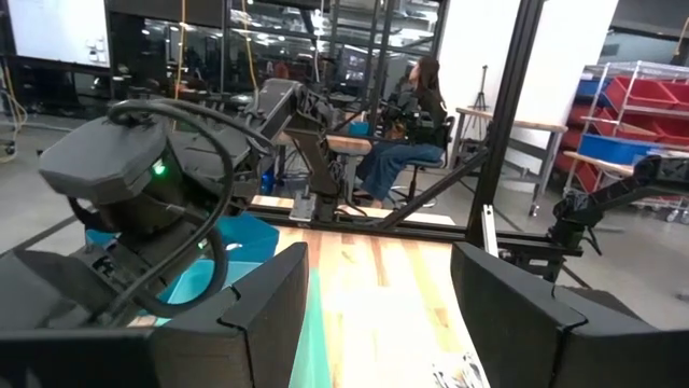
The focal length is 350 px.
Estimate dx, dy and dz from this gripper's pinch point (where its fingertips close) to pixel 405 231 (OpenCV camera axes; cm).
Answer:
(12.6, 6.1, 72.3)

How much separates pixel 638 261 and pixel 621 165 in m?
0.860

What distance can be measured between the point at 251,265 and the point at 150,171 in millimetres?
310

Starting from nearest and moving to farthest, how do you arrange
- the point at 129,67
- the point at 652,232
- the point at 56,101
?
the point at 129,67 < the point at 652,232 < the point at 56,101

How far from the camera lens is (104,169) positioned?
202mm

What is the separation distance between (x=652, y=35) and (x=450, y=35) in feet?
7.666

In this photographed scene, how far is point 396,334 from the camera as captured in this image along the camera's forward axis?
504 mm

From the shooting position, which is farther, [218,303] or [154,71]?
[154,71]

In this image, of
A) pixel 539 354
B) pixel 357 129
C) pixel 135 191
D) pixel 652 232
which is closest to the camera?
pixel 539 354

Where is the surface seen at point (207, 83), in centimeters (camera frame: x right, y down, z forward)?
(-154.2, -124.6, 380.0)

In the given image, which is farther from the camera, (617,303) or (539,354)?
(617,303)

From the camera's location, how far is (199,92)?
11.952 ft

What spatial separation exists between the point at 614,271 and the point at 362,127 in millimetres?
2407

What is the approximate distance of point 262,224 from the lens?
0.652 meters

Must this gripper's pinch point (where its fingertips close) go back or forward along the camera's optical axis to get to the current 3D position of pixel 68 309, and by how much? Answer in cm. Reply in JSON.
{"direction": "forward", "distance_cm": 7.0}

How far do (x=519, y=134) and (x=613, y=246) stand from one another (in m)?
1.442

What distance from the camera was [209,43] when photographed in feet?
13.008

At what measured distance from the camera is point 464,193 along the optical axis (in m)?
3.877

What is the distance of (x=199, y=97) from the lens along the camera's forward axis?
11.703 feet

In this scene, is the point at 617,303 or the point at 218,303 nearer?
the point at 218,303

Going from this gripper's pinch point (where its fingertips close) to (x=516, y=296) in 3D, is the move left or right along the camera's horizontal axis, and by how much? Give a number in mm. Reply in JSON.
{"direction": "right", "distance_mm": 25}

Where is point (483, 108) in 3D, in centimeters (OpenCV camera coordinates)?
(181.1, -118.8, 463.8)

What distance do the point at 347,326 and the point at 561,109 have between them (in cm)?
419.2

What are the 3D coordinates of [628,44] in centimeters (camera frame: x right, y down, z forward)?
(335.2, -182.7, 413.3)

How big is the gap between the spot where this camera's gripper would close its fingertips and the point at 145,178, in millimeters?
177

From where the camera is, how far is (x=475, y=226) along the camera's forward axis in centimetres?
82.3

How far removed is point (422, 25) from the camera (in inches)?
178.25
